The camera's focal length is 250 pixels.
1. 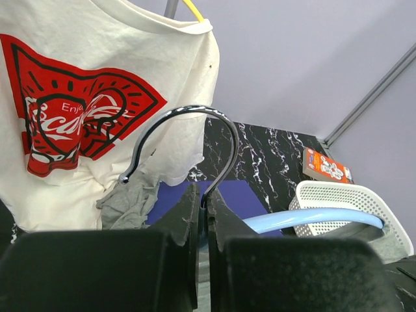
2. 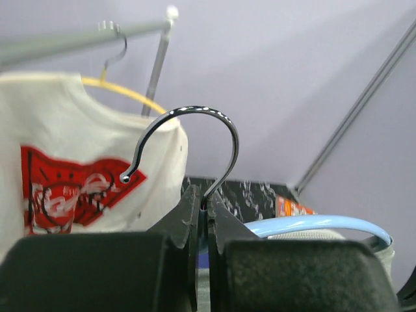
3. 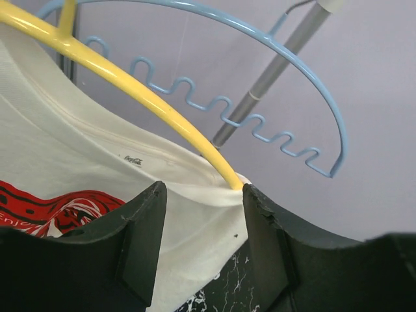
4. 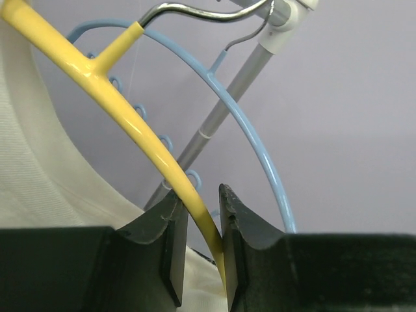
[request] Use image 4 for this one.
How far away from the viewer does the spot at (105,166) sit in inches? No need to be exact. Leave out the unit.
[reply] 23
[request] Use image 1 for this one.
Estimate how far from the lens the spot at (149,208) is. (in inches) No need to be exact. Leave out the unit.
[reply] 21
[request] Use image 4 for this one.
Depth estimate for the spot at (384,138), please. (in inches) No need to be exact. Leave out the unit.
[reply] 16
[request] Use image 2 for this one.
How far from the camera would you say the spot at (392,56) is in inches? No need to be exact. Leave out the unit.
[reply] 36
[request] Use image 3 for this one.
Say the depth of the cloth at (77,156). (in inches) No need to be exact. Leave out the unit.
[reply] 6
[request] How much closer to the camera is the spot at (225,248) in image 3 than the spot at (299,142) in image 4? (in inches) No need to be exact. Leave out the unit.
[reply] 8
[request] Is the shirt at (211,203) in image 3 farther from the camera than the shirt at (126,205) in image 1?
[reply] no
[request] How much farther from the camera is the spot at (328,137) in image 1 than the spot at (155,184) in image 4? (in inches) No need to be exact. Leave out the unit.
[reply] 22
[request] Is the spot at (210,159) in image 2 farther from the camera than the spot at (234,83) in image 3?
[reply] yes
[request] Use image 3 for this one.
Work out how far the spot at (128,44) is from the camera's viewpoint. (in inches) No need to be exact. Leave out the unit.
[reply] 20
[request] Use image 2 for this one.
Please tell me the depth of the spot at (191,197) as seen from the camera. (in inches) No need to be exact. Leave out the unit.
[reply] 5
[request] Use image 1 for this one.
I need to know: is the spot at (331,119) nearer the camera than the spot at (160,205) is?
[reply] no
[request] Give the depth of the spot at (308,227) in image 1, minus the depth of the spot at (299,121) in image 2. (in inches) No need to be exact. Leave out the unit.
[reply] -15
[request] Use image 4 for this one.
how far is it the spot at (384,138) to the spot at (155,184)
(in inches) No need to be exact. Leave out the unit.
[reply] 18
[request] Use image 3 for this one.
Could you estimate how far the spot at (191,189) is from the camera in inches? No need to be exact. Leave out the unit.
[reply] 7
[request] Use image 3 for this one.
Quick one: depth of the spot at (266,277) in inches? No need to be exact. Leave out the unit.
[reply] 3
